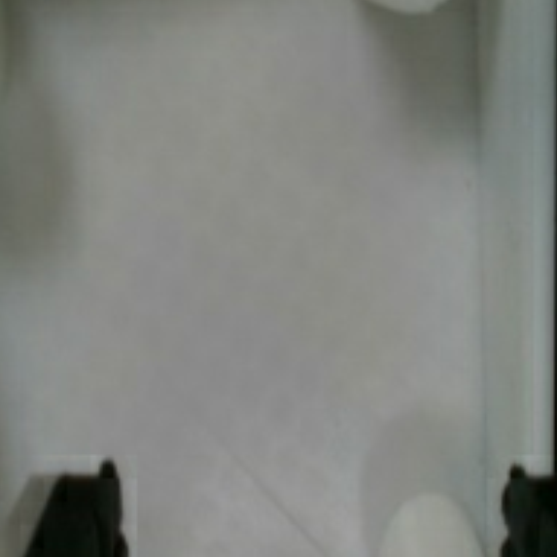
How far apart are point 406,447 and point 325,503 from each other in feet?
0.089

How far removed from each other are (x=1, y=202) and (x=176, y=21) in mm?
57

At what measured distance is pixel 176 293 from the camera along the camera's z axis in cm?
13.3

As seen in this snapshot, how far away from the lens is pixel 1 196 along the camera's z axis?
0.418 ft

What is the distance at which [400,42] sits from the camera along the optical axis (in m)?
0.120

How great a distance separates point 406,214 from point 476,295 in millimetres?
25

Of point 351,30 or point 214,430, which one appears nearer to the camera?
point 351,30

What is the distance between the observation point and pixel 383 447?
0.142 meters

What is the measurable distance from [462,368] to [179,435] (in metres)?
0.086

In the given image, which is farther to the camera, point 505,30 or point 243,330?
point 243,330

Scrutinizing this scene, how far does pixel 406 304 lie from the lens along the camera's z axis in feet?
0.438

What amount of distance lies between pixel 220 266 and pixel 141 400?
34 millimetres

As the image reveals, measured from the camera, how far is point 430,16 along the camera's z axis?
0.119 meters

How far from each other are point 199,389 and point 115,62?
0.186 ft

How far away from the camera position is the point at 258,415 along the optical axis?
140 mm

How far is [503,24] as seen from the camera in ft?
0.373

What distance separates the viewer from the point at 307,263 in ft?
0.430

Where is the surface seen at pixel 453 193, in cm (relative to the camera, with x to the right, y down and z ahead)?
(4.9, -1.3, 12.7)

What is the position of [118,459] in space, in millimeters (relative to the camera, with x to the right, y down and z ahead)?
(-49, 31, 142)

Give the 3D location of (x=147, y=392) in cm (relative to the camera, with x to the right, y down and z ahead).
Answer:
(-3.9, 1.9, 13.8)

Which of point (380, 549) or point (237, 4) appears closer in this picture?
point (237, 4)
